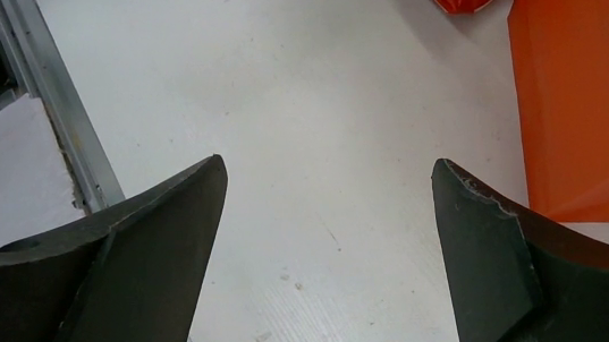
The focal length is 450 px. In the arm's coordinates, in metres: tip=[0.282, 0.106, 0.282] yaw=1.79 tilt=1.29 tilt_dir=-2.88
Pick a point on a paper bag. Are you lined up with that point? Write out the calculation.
Paper bag: pixel (597, 68)
Spot straight below the gripper: (382, 255)
Offset right in the image ≈ 0.124 m
Offset up in the image ≈ 0.070 m
Image right, in the arm's axes = (cos(yaw), sin(yaw)) = (cos(1.79), sin(1.79)) = (-0.217, 0.976)
Image up, in the arm's axes = (-sin(yaw), cos(yaw)) = (-0.976, -0.217)
Move = offset right * image right + offset up * image up = 0.124 * (-0.217, 0.976) + 0.070 * (-0.976, -0.217) = (-0.095, 0.106) m
Target = tip + move = (0.282, 0.106) + (-0.095, 0.106) = (0.187, 0.212) m
Length of the move = sqrt((-0.095)^2 + 0.106^2) = 0.142 m
Lined up (within 0.02 m)? 0.142 >= 0.02, so no
